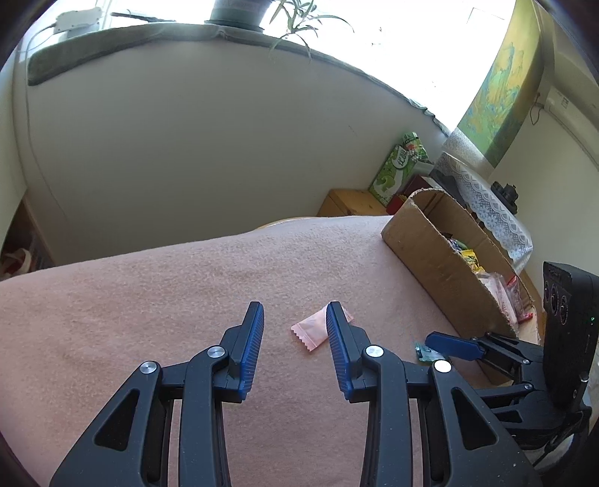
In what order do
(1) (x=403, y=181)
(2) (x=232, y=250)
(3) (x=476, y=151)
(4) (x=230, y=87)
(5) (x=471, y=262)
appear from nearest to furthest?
1. (2) (x=232, y=250)
2. (5) (x=471, y=262)
3. (4) (x=230, y=87)
4. (1) (x=403, y=181)
5. (3) (x=476, y=151)

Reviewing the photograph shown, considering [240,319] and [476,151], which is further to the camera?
[476,151]

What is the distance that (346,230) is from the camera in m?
0.244

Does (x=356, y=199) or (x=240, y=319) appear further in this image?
(x=356, y=199)

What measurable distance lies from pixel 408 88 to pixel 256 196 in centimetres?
67.6

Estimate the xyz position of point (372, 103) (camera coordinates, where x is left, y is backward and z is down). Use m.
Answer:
(-0.238, -0.581, -0.447)

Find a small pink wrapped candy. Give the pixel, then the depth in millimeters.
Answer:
(312,330), 156 millimeters

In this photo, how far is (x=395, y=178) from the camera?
0.814 metres

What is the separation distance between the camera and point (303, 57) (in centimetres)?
39.0

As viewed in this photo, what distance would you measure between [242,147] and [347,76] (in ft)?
1.117

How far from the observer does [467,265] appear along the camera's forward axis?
172mm

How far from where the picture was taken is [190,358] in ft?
0.383

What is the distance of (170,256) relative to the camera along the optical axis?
6.18 inches

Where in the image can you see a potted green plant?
(239, 11)

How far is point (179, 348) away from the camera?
118 mm

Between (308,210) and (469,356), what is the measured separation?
75.9cm

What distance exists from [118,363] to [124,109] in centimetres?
45.5

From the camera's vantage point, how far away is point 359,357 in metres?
0.075

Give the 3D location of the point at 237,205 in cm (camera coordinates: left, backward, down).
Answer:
(17.0, -65.8, -12.9)
